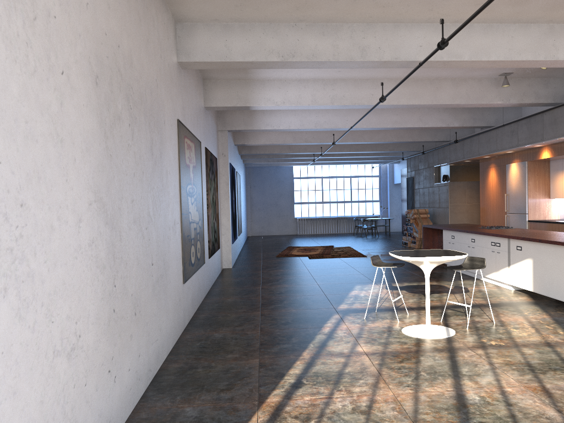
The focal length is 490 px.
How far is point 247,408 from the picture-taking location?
3.77 meters

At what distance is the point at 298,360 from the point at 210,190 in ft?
18.7

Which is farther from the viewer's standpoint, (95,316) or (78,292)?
(95,316)

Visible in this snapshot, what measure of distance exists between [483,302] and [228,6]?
5.51m

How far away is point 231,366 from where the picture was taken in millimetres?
4770

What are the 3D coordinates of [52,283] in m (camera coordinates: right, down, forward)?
(-1.25, 0.31, 2.44)

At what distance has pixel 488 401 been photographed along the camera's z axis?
3.78 m

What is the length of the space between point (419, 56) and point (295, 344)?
4139 millimetres

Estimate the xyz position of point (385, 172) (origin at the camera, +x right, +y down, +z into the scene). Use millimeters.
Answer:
(4361, -2647, 25797)

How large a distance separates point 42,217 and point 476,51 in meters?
6.09

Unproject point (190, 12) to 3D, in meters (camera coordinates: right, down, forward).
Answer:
(-1.38, -2.59, 6.01)

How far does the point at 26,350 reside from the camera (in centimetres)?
215

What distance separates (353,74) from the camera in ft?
29.8

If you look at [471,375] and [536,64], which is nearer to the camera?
[471,375]

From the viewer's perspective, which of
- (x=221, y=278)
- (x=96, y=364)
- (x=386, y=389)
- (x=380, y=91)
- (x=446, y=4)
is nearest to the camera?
(x=96, y=364)

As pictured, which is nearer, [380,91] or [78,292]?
[78,292]

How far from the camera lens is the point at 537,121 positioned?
10.2 m

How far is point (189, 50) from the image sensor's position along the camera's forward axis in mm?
6354

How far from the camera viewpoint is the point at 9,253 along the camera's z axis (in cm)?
203

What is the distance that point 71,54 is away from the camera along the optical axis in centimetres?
277

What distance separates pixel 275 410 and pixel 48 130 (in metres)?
2.53

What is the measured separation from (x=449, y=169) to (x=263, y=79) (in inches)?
322

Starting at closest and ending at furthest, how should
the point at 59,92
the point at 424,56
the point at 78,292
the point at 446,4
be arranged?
the point at 59,92 → the point at 78,292 → the point at 446,4 → the point at 424,56
